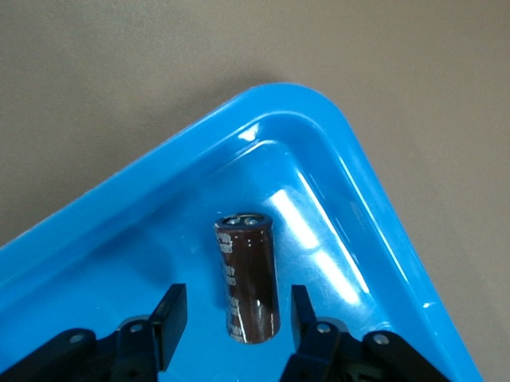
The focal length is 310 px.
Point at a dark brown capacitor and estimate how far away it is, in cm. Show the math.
Pixel: (248, 274)
Edge pixels: (242, 213), (252, 344)
Apparent span = √((252 − 242)² + (344 − 213)²) = 131 px
Actual span ≈ 6.6 cm
Distance = focal length × actual span ÷ apparent span = 310 × 6.6 ÷ 131 = 15.6 cm
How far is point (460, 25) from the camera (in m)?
0.17
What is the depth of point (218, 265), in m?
0.17
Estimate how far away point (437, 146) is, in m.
0.18
